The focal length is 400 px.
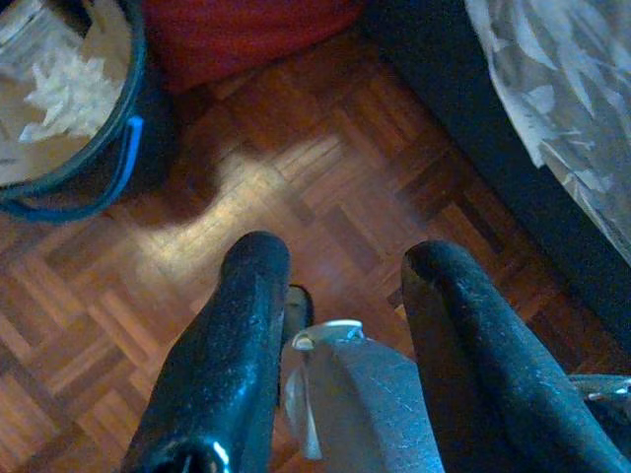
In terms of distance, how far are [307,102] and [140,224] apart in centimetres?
32.9

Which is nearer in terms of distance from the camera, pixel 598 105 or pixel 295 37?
pixel 598 105

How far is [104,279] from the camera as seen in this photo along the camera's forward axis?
0.622 meters

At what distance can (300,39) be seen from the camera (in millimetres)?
607

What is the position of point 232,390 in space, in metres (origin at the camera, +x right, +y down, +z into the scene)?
(-0.012, 0.022, 0.055)

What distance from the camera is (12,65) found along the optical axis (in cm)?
47.4

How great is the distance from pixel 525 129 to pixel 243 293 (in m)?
0.500

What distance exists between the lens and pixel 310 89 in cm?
64.4

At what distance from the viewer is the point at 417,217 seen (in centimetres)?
66.1

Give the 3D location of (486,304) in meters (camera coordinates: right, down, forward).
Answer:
(0.029, 0.012, 0.069)

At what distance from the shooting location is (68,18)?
47.1cm

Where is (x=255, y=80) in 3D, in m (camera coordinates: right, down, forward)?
(-0.098, -0.249, 0.636)

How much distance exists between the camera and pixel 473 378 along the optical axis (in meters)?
0.061

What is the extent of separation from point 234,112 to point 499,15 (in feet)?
1.295

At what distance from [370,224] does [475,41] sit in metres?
0.302

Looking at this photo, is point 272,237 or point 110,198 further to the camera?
point 110,198

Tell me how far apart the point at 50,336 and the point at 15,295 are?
8.4 cm

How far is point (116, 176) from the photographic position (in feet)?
1.281

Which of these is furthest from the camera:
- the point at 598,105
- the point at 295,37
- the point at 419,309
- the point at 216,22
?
the point at 295,37

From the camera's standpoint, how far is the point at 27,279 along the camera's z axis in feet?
2.012

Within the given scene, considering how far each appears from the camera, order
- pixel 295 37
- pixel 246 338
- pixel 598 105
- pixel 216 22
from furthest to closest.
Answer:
pixel 295 37 → pixel 216 22 → pixel 598 105 → pixel 246 338

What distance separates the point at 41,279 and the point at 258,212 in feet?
1.155

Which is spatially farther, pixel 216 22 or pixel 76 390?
pixel 76 390
